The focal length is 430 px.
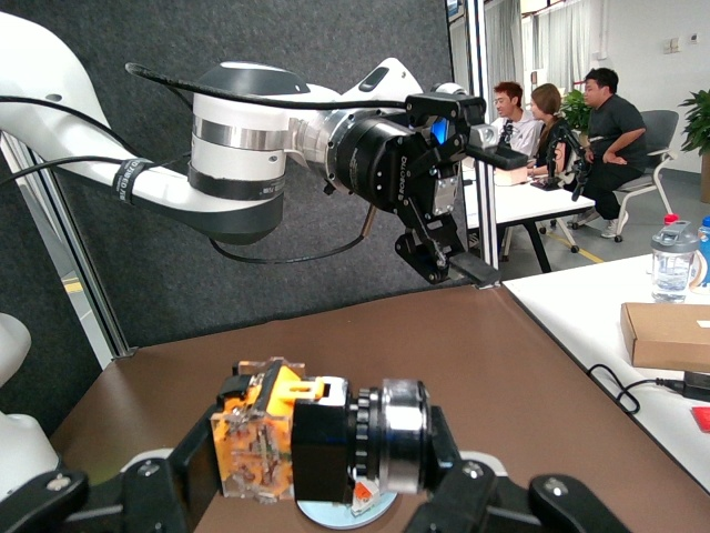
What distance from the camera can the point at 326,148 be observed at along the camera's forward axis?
0.396 m

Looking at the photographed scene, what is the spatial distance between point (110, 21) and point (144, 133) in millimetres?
286

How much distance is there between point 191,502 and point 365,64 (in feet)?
4.048

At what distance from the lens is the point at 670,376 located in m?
0.838

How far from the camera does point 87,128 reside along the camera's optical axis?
431mm

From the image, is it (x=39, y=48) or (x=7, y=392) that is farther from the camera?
(x=7, y=392)

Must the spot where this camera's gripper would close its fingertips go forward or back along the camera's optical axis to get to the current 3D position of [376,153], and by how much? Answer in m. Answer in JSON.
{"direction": "forward", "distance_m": 0.200}

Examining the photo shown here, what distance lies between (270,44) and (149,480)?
4.108 ft

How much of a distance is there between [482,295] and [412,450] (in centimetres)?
120.7

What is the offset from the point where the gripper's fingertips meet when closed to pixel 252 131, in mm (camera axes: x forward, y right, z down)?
(219, -84, -182)

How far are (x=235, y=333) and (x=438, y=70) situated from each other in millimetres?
967

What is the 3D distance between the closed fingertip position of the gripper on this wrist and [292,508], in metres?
0.643

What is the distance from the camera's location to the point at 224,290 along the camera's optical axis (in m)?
1.355

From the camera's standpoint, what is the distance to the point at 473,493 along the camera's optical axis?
10.2 cm

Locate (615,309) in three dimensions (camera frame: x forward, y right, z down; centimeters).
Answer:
(109.3, 66.0, 10.4)

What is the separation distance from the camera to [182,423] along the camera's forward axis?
0.955 metres

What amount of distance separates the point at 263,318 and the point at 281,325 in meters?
0.105

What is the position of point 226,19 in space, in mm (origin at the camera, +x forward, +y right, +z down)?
(1132, -349, -663)

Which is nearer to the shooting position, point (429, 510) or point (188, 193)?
point (429, 510)

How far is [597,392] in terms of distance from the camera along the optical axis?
83.6cm

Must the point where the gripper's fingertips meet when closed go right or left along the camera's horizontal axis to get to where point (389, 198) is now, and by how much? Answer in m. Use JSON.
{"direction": "right", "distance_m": 0.039}

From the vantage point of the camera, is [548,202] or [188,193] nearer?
[188,193]

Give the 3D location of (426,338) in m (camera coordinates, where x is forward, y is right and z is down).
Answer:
(1.119, 0.178, 0.180)

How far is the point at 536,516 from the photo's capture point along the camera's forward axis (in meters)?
0.100

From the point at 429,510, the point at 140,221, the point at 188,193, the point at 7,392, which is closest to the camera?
the point at 429,510

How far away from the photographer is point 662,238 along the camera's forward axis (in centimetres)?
102.7

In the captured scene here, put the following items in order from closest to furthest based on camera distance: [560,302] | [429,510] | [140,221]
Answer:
[429,510] < [560,302] < [140,221]
